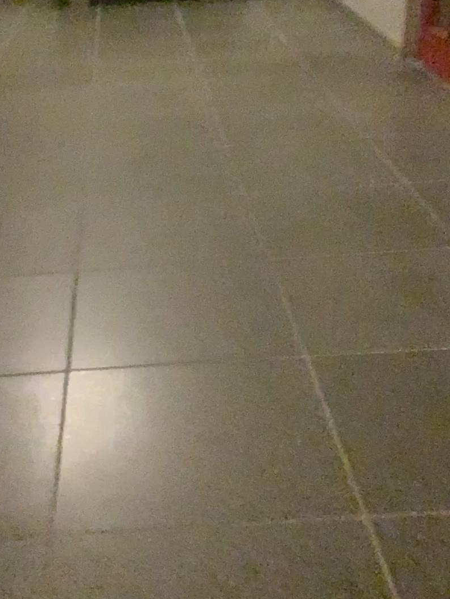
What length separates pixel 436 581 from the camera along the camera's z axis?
1.88 meters

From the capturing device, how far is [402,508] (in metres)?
2.07

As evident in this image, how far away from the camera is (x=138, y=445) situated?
227 cm

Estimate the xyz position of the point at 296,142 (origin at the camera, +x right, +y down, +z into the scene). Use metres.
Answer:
(0.34, -0.76, 4.41)

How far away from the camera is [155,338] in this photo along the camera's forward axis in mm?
2733

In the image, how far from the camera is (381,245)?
3318 millimetres

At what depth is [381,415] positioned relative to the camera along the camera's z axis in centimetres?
238

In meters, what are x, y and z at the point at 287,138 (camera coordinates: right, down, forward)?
(0.31, -0.79, 4.47)

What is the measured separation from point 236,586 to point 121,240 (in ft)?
5.80

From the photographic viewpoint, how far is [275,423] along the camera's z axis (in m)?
2.35

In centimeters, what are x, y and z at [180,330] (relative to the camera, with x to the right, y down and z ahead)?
(-13, 9, 278)

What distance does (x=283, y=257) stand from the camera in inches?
127

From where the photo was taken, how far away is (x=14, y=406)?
7.95ft
